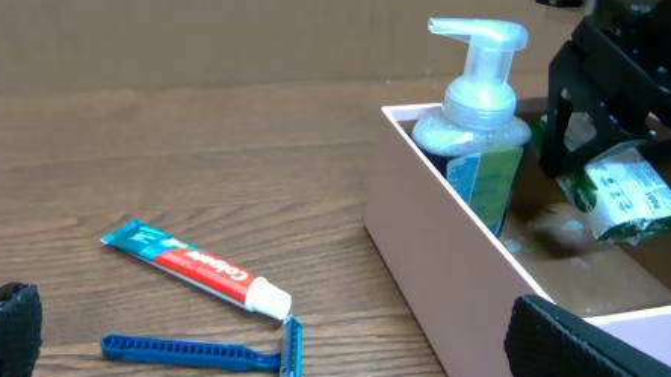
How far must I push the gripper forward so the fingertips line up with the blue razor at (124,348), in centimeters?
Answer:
Roughly 12.3 cm.
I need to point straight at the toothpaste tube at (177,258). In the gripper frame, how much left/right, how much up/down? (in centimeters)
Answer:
Left 6.3 cm, down 14.4 cm.
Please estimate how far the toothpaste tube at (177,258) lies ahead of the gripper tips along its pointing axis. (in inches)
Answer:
Roughly 7.4 in.
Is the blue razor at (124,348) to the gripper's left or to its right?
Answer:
Left.
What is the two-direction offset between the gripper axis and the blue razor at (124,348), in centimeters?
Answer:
Left 8.2 cm, down 15.3 cm.
